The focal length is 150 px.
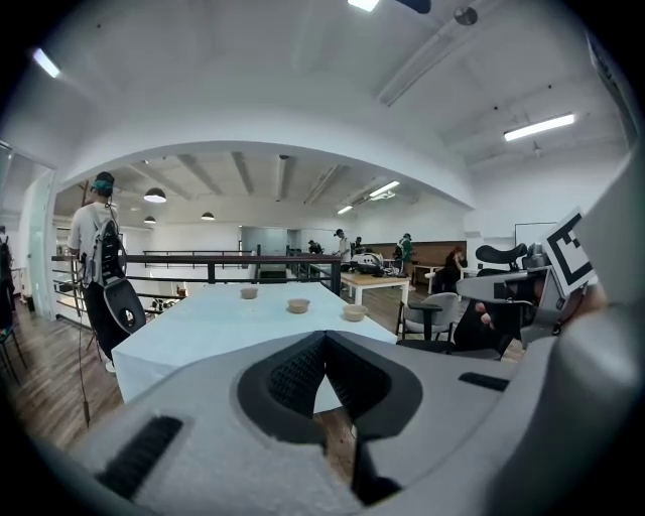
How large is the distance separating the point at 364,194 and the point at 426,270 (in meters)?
3.298

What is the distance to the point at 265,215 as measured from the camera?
18.706 feet

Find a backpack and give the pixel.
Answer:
[99, 242]

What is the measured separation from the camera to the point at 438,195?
2.260 meters

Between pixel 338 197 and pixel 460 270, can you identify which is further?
pixel 338 197

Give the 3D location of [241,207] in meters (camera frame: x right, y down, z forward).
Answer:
(-3.136, -1.953, 5.398)

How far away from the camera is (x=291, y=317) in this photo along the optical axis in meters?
0.659

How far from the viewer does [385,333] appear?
52.8 centimetres

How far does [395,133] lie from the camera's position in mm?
1789

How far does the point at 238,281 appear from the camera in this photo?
1.344 meters

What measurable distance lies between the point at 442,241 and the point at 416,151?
2851mm

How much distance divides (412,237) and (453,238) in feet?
4.498

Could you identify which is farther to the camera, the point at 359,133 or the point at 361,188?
the point at 361,188

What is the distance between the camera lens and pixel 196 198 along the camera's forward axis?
483.5cm

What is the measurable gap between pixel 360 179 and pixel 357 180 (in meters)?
0.118

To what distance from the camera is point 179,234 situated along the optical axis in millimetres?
4696

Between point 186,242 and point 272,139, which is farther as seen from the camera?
point 186,242

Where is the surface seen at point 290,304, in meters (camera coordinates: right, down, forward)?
(-0.151, 0.235, 0.719)
